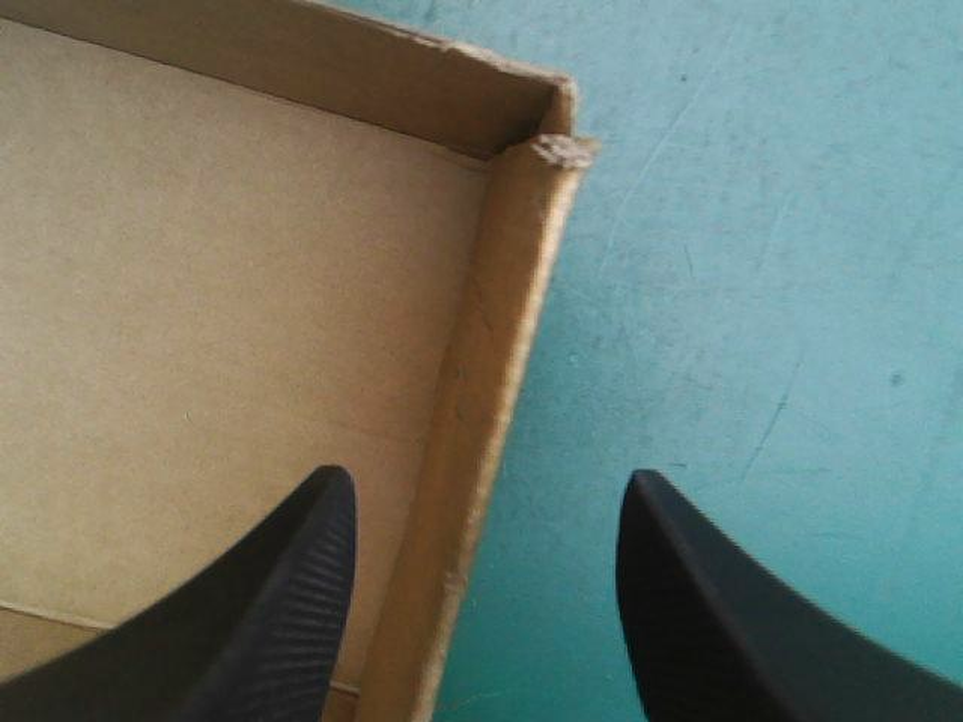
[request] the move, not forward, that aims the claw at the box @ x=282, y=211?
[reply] left: 6.1 cm; up: 2.7 cm
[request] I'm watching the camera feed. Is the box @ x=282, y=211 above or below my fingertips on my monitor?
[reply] above
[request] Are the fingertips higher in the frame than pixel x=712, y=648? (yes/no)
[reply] yes
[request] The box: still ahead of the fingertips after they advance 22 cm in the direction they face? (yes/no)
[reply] no
